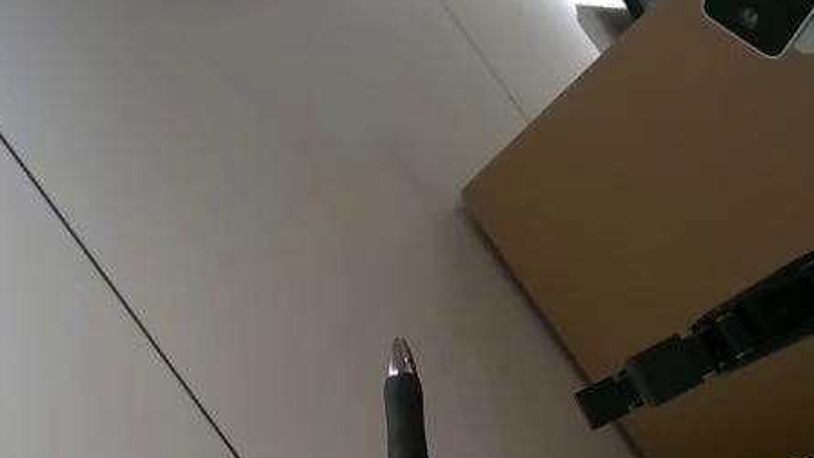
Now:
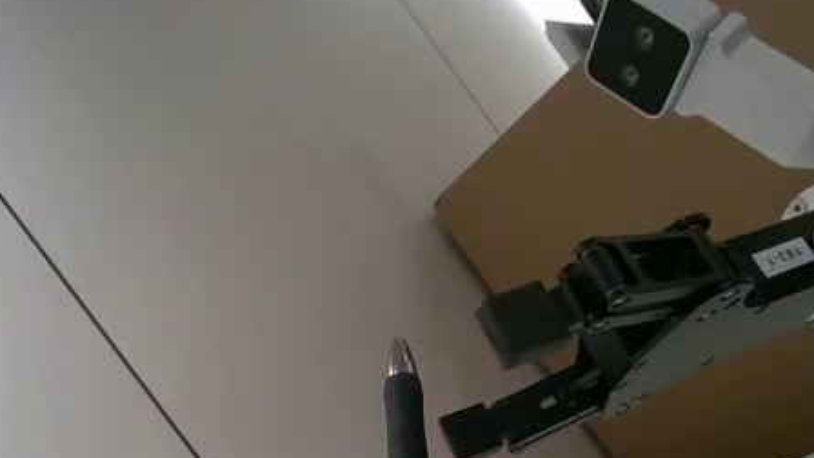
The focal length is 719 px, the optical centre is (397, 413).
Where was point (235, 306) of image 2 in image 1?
[263, 293]
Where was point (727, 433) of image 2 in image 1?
[757, 424]
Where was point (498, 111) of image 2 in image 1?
[528, 98]
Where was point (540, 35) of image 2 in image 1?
[572, 20]
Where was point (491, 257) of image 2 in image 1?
[519, 245]
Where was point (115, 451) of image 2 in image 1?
[146, 436]
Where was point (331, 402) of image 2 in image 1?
[358, 390]
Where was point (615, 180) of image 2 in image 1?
[645, 168]
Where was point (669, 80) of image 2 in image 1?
moved
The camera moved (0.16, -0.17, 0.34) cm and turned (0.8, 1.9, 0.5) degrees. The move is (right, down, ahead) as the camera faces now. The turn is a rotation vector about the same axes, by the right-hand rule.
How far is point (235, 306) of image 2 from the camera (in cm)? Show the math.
Match in image 1: (263, 293)
Lens distortion: small
With the camera's turn undone = (263, 293) rotated by (-0.8, -1.9, -0.5) degrees = (237, 304)
Disparity in x = 237 − 235 = 2 px, too small to triangulate
Depth by eye ≈ 70.9 cm
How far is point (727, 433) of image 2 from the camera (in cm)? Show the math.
Match in image 1: (757, 424)
Lens distortion: small
With the camera's turn undone = (757, 424) rotated by (-0.8, -1.9, -0.5) degrees = (728, 431)
Disparity in y = 431 − 433 = -2 px, too small to triangulate
Depth by eye ≈ 91.3 cm
